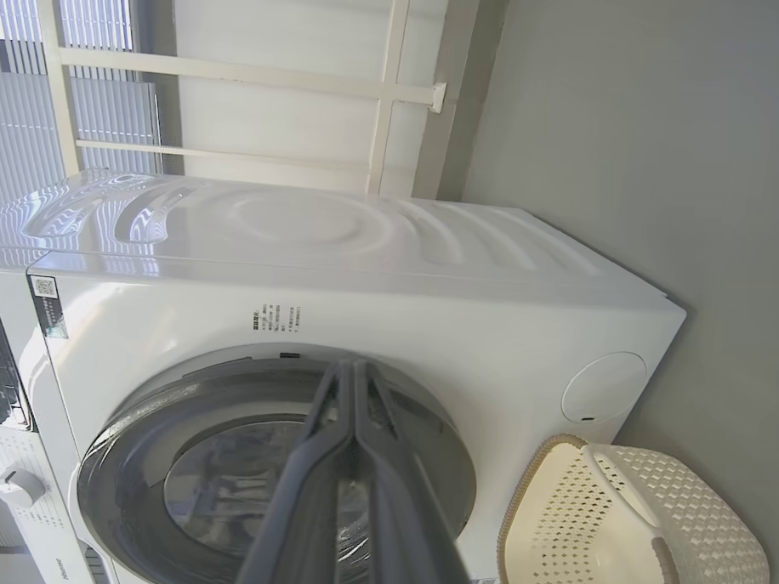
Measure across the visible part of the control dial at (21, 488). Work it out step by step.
Actual size ≈ 5.2 cm
Edges: (6, 469), (33, 504)
Size in pixels = √((33 − 6)² + (504 − 469)²) = 44 px
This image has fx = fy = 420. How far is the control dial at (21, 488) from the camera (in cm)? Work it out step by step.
Distance from the camera = focal length × actual size ÷ size in pixels = 420 × 5.2 ÷ 44 = 49.6 cm
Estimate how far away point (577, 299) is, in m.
0.435
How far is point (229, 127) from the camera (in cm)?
111.1
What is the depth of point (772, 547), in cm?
34.4
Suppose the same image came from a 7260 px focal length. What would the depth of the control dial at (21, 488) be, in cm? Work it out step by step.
Distance from the camera = focal length × actual size ÷ size in pixels = 7260 × 5.2 ÷ 44 = 858.0 cm
